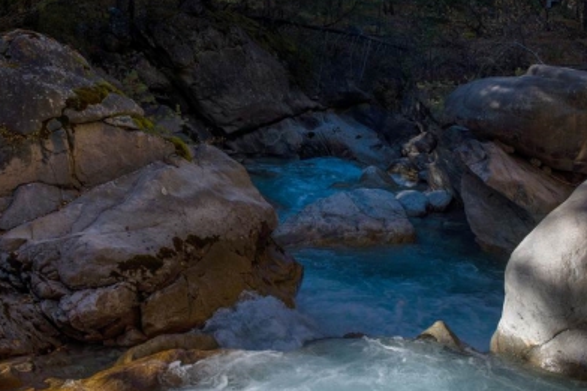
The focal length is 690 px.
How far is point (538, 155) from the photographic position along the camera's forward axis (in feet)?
35.6

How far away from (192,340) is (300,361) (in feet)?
3.43

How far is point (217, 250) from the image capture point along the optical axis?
24.6ft

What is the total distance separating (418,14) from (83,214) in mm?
16548

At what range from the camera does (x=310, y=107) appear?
20144 millimetres

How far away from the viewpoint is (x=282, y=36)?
70.0 ft

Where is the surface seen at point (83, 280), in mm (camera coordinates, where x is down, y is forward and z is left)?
(780, 6467, 1907)

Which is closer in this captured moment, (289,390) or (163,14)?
(289,390)

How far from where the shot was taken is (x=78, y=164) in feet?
24.8

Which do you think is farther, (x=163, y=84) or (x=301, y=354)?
(x=163, y=84)

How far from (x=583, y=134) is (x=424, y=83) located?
8508 mm

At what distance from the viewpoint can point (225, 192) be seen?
797cm

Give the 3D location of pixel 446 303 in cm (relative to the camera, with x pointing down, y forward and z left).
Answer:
(141, 890, -201)

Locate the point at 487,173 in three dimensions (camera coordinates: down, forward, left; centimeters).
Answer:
(-35, 1055, -302)

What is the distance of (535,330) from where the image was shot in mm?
6535

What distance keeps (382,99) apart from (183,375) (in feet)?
56.5

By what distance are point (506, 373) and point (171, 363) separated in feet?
10.1

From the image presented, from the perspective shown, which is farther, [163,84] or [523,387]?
[163,84]

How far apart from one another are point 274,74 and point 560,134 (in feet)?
34.4

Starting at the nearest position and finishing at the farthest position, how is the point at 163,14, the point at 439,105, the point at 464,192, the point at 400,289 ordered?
the point at 400,289 → the point at 464,192 → the point at 439,105 → the point at 163,14

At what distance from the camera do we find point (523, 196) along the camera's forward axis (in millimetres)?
10443

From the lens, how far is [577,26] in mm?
22737

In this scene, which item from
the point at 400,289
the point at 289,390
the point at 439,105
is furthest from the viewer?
the point at 439,105
